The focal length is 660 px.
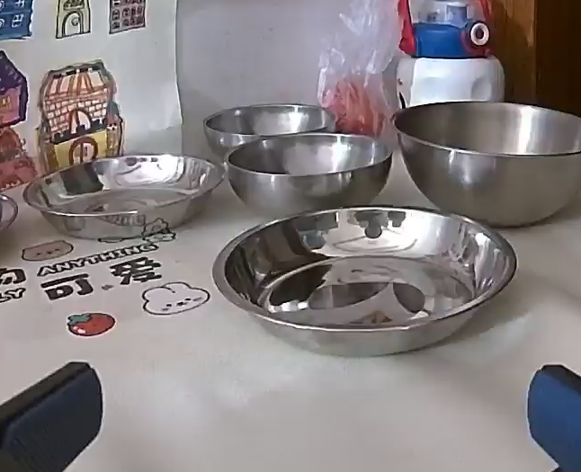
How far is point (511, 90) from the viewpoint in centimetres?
71.7

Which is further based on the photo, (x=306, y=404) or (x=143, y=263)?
(x=143, y=263)

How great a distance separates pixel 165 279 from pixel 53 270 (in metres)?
0.086

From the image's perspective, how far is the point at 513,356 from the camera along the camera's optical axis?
1.048ft

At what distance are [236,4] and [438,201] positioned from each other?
1.029 feet

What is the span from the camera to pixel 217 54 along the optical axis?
652 millimetres

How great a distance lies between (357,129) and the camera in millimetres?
660

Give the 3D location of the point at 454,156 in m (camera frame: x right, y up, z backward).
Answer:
(0.110, 0.053, -0.435)

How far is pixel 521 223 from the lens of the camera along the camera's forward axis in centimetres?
46.5

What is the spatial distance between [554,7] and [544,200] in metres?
0.347

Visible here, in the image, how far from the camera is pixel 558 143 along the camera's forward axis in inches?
20.82

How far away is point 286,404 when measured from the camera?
0.978 feet

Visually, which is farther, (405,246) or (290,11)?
(290,11)

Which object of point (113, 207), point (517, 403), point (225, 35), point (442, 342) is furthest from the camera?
point (225, 35)

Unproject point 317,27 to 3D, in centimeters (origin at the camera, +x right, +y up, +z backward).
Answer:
(2.9, 22.7, -70.1)

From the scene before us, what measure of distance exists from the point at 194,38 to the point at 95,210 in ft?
0.705

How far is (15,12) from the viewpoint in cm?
53.6

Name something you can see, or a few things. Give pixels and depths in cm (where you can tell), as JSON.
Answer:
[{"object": "deeper plate", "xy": [125, 193]}, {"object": "red handle", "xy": [404, 11], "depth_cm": 63.3}, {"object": "wide plate", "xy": [363, 281], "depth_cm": 40.1}, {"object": "clear plastic bag", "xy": [362, 60]}, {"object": "white printed cloth", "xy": [218, 421], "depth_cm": 28.8}, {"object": "large bowl", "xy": [498, 157], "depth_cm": 42.3}]
